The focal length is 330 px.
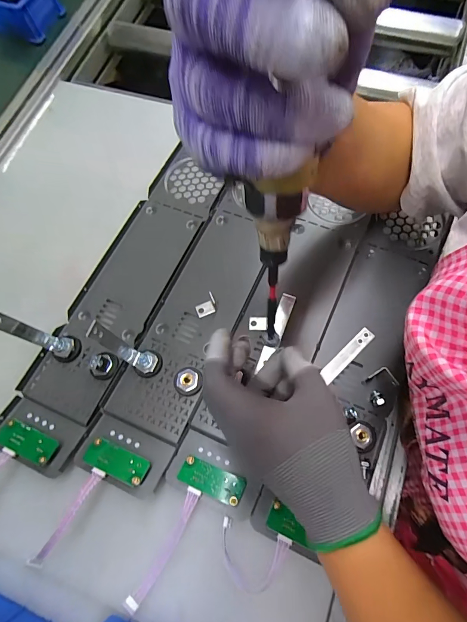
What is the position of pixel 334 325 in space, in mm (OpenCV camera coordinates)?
(119, 18, 379)

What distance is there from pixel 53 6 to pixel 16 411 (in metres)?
0.64

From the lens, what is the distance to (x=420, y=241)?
0.40 m

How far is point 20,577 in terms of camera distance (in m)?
0.32

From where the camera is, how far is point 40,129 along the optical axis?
522 millimetres

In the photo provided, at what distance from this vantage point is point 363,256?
0.40m

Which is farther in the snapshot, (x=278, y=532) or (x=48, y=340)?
(x=48, y=340)

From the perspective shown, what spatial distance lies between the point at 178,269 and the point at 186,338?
3.25 inches

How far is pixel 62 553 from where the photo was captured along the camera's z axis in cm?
32.7

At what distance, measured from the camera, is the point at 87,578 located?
0.32m

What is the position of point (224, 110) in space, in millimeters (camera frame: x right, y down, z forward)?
(-3, -78, 134)

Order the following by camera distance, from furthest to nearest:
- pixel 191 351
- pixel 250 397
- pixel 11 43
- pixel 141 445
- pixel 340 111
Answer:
pixel 11 43
pixel 191 351
pixel 141 445
pixel 250 397
pixel 340 111

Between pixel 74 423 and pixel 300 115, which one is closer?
pixel 300 115

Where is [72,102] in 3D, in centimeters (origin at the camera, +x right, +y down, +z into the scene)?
(-24.7, -32.2, 55.2)

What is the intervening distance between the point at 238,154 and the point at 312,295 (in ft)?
0.95

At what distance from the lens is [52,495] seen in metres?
0.35

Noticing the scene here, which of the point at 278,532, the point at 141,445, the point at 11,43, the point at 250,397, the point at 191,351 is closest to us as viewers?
the point at 250,397

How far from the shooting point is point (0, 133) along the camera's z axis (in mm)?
543

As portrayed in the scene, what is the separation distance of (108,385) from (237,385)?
18.9 cm

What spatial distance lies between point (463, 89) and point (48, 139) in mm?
530

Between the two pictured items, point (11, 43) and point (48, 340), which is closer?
point (48, 340)

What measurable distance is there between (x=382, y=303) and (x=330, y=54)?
1.054 feet

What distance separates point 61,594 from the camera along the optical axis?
0.31m
